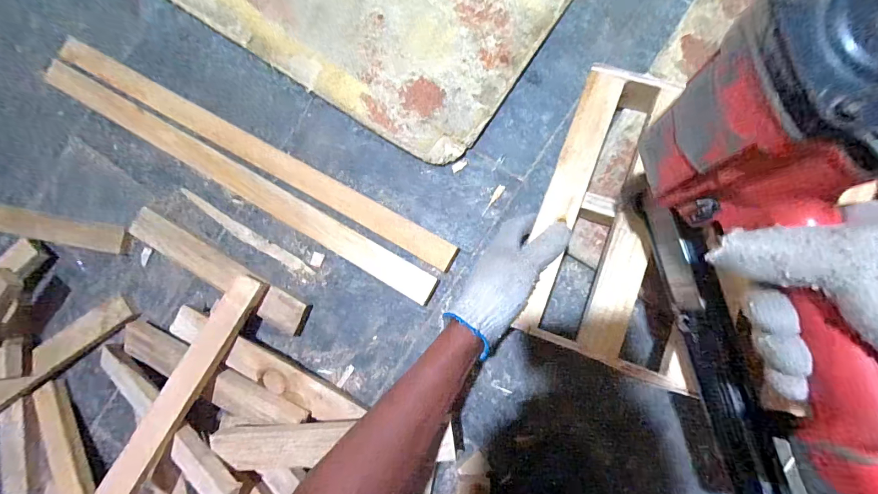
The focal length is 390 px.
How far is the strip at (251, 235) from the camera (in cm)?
53.1
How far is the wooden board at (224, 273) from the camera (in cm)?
51.7
